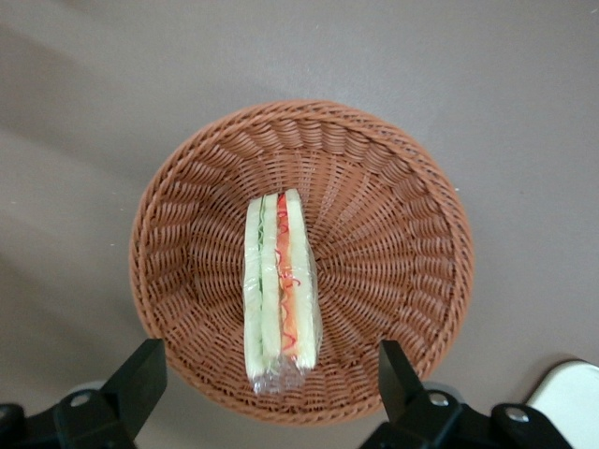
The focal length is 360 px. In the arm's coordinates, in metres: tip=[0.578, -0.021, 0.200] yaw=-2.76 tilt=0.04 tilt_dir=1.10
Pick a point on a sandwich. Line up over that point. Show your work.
Sandwich: pixel (278, 290)
Where the gripper would land: (290, 269)
Gap right in the image ≈ -0.008 m
Gap up in the image ≈ -0.013 m
Image right, in the arm's axes = (cos(yaw), sin(yaw)) = (cos(-2.76), sin(-2.76)) = (-0.928, -0.372)
Image up, in the arm's axes = (-sin(yaw), cos(yaw)) = (0.372, -0.928)
Move = gap right · image right + gap up · image up = -0.008 · (-0.928, -0.372) + (-0.013) · (0.372, -0.928) = (0.003, 0.015) m
New position = tip + move = (0.578, -0.021) + (0.003, 0.015) = (0.581, -0.006) m
Length of the move = √(0.003² + 0.015²) = 0.015 m
Lined up before the move (within 0.02 m)? 0.015 < 0.02, so yes
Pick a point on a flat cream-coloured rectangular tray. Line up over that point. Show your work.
Flat cream-coloured rectangular tray: pixel (572, 402)
Where the gripper would land: (290, 269)
Gap right in the image ≈ 0.294 m
Gap up in the image ≈ -0.177 m
Image right, in the arm's axes = (cos(yaw), sin(yaw)) = (cos(-2.76), sin(-2.76)) = (-0.928, -0.372)
Image up, in the arm's axes = (-sin(yaw), cos(yaw)) = (0.372, -0.928)
Move = gap right · image right + gap up · image up = 0.294 · (-0.928, -0.372) + (-0.177) · (0.372, -0.928) = (-0.339, 0.055) m
New position = tip + move = (0.578, -0.021) + (-0.339, 0.055) = (0.239, 0.034) m
Length of the move = √((-0.339)² + 0.055²) = 0.343 m
Lined up before the move (within 0.02 m)? 0.343 ≥ 0.02, so no
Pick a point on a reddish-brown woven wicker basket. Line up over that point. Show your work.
Reddish-brown woven wicker basket: pixel (392, 188)
Where the gripper would land: (290, 269)
Gap right in the image ≈ 0.091 m
Gap up in the image ≈ 0.054 m
Image right, in the arm's axes = (cos(yaw), sin(yaw)) = (cos(-2.76), sin(-2.76)) = (-0.928, -0.372)
Image up, in the arm's axes = (-sin(yaw), cos(yaw)) = (0.372, -0.928)
Move = gap right · image right + gap up · image up = 0.091 · (-0.928, -0.372) + 0.054 · (0.372, -0.928) = (-0.064, -0.084) m
New position = tip + move = (0.578, -0.021) + (-0.064, -0.084) = (0.514, -0.105) m
Length of the move = √((-0.064)² + (-0.084)²) = 0.106 m
Lined up before the move (within 0.02 m)? 0.106 ≥ 0.02, so no
